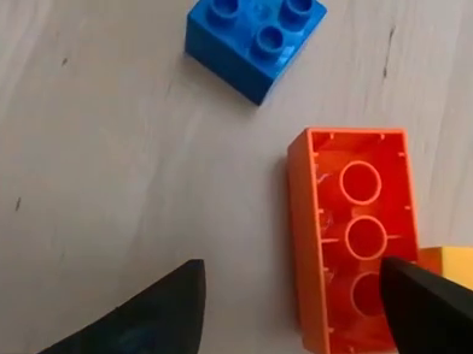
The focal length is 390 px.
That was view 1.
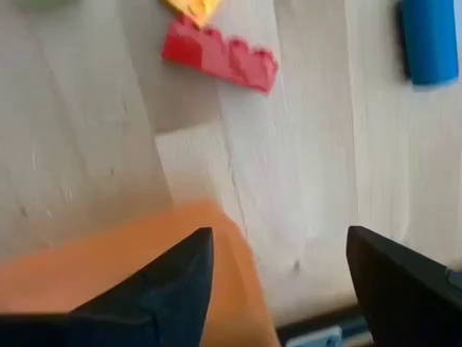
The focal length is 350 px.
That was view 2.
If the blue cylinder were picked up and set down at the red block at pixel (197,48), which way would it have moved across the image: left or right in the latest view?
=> left
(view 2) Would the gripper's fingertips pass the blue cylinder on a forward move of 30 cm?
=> Yes.
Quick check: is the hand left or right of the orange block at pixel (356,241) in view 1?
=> left
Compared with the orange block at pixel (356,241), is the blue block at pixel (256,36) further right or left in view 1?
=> left
